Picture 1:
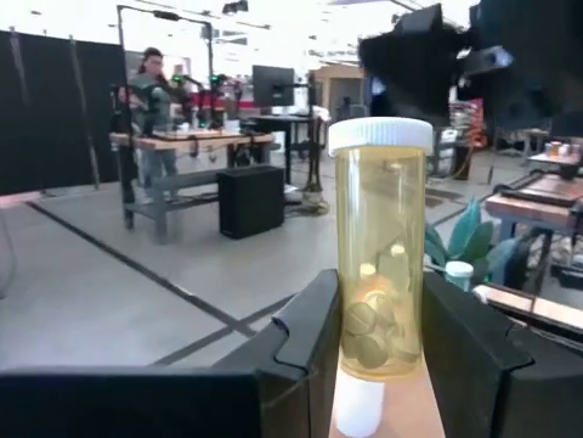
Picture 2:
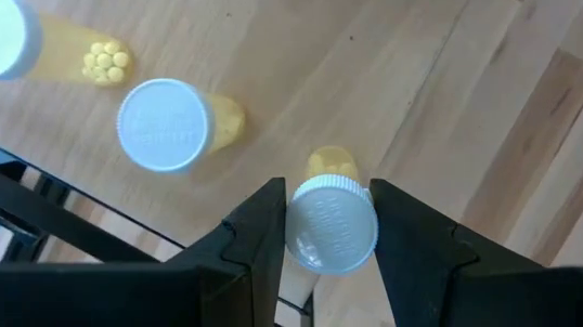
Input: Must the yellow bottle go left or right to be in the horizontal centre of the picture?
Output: right
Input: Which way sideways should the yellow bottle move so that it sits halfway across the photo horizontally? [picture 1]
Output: left
